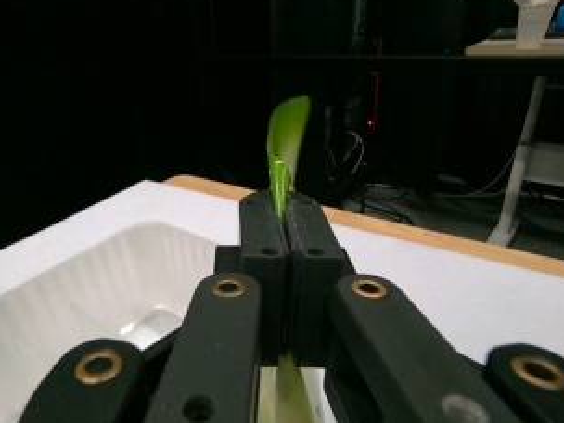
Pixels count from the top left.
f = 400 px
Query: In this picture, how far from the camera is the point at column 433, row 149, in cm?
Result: 169.5 centimeters from the camera.
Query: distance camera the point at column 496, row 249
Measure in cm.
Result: It's about 48.5 centimeters away.
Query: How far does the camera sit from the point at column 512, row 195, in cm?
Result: I'd estimate 161.1 centimeters.
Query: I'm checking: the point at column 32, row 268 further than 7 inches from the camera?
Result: yes
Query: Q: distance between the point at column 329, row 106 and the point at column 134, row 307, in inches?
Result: About 64.3 inches apart.
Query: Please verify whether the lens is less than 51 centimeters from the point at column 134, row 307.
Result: yes
